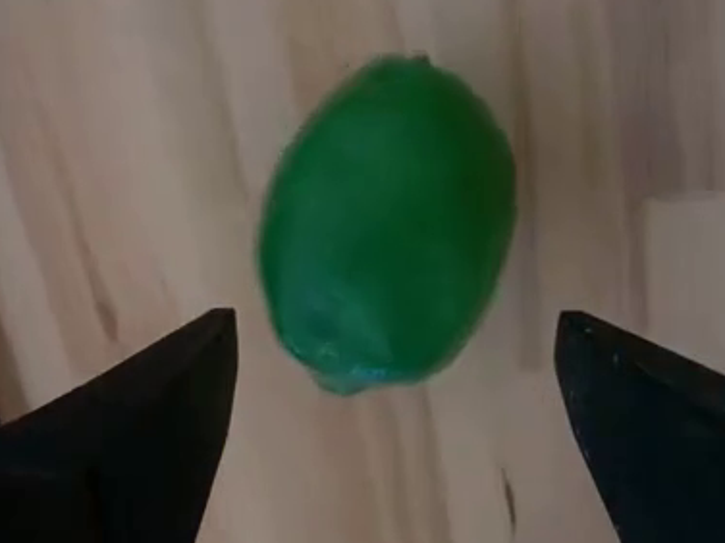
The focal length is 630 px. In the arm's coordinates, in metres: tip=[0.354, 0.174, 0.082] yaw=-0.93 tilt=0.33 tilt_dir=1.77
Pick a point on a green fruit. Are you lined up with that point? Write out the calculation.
Green fruit: pixel (390, 210)
Where the gripper would land: (439, 295)
Offset right in the image ≈ -0.011 m
Offset up in the image ≈ 0.018 m
Image right, in the arm's axes = (cos(yaw), sin(yaw)) = (cos(-0.93), sin(-0.93)) = (0.598, -0.802)
Image up, in the arm's axes = (-sin(yaw), cos(yaw)) = (0.802, 0.598)
Move = offset right × image right + offset up × image up = -0.011 × (0.598, -0.802) + 0.018 × (0.802, 0.598) = (0.008, 0.020) m
Goal = tip + move = (0.354, 0.174) + (0.008, 0.020) = (0.362, 0.194) m
Distance to move = √(0.008² + 0.020²) = 0.022 m
Lined up (within 0.02 m)? 0.022 ≥ 0.02, so no
